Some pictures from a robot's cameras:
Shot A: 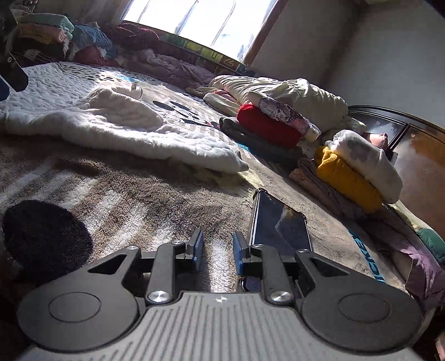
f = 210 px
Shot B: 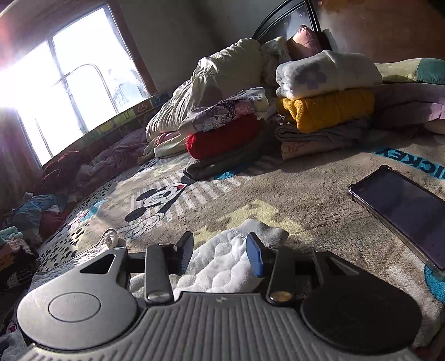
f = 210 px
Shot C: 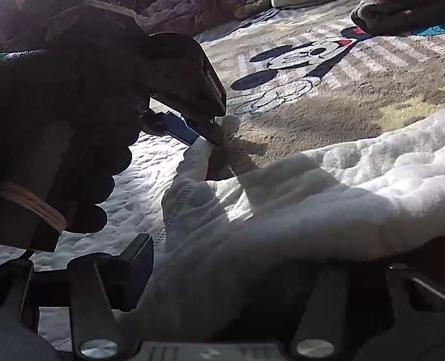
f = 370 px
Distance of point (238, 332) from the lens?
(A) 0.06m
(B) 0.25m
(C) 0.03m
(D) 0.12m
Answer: (D) 0.12m
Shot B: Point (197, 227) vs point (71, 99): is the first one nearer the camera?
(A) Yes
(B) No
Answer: (A) Yes
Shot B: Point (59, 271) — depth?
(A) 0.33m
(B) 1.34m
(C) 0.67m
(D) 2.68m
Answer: (A) 0.33m
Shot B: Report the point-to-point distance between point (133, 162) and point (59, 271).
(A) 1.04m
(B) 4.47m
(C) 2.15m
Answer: (A) 1.04m
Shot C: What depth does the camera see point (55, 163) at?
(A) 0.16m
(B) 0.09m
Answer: (A) 0.16m
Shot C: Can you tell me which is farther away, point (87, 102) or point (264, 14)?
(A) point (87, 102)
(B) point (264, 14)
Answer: (B) point (264, 14)
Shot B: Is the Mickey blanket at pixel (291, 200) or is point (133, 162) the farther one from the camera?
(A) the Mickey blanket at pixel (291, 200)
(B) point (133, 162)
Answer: (B) point (133, 162)
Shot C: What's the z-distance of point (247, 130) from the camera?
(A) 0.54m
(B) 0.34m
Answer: (B) 0.34m
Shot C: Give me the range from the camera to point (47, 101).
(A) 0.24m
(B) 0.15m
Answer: (B) 0.15m
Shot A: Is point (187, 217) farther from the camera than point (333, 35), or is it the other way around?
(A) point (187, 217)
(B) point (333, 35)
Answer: (B) point (333, 35)
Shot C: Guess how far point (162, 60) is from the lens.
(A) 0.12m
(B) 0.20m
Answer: (B) 0.20m
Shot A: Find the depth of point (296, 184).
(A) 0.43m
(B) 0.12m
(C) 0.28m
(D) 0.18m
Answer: (A) 0.43m
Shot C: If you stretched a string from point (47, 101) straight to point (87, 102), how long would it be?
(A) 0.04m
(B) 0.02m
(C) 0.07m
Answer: (B) 0.02m
